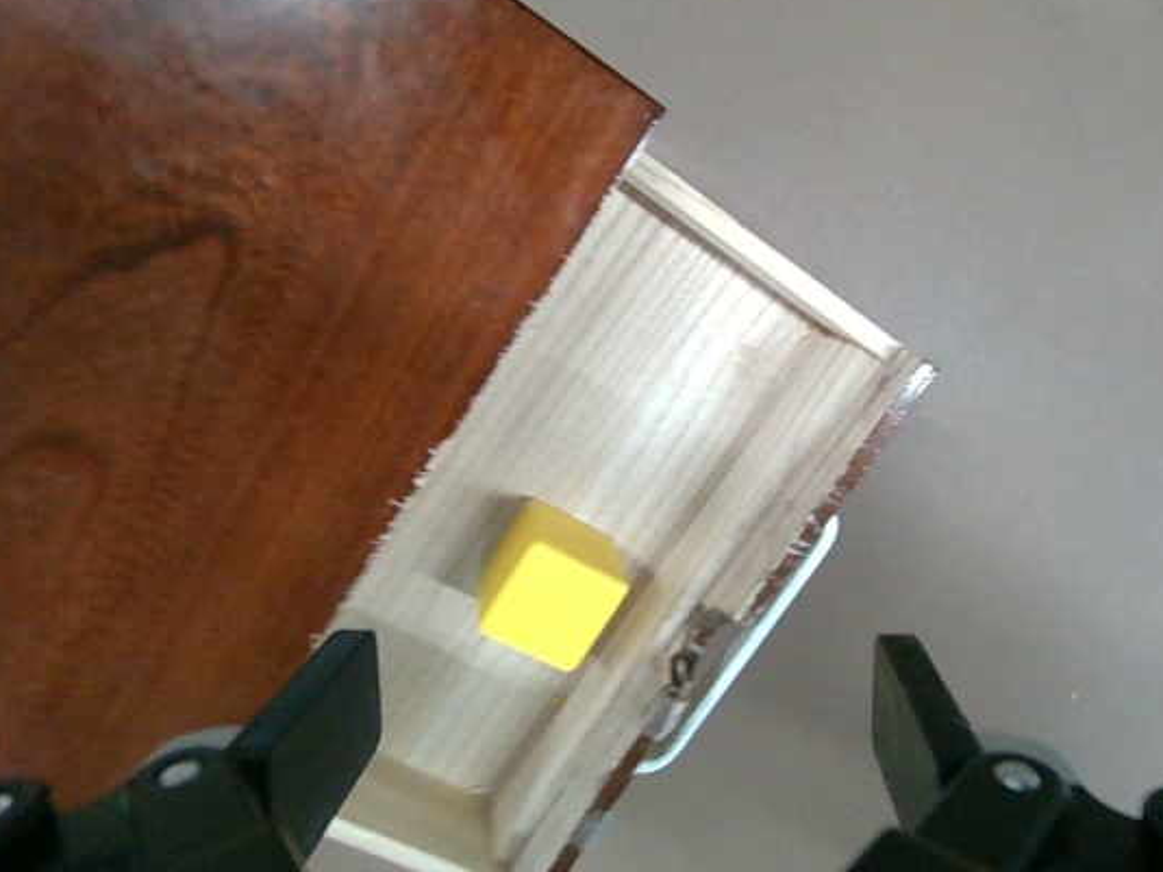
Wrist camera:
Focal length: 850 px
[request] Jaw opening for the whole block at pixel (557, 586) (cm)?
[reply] 6.2 centimetres
